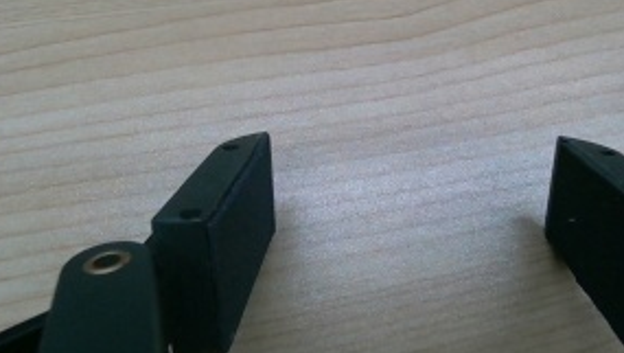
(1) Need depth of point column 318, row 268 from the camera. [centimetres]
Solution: 10.6 cm
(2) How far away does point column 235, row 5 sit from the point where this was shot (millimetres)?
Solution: 142 mm
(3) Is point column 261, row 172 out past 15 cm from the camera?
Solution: nope
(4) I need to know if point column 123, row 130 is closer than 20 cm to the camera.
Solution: yep
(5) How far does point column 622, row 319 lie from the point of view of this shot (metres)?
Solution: 0.068 m
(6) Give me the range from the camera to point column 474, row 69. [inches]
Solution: 4.9 in
